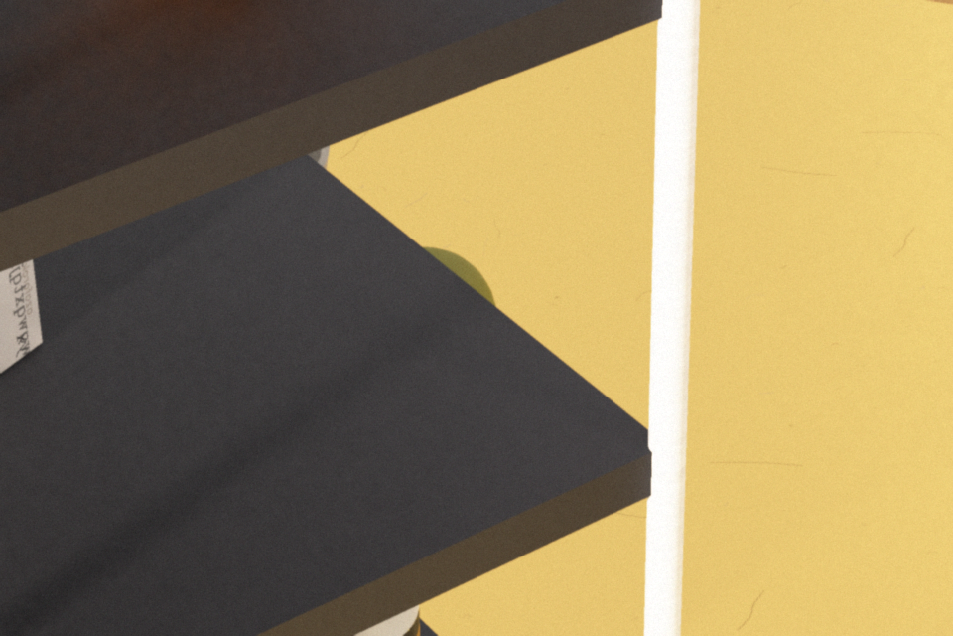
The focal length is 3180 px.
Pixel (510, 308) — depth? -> 130.4 centimeters.
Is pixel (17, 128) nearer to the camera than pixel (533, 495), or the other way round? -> Pixel (17, 128).
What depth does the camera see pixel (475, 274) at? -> 123.9 centimeters.
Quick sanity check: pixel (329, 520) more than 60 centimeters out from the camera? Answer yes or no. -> Yes.
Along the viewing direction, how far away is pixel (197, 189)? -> 78.1 centimeters.
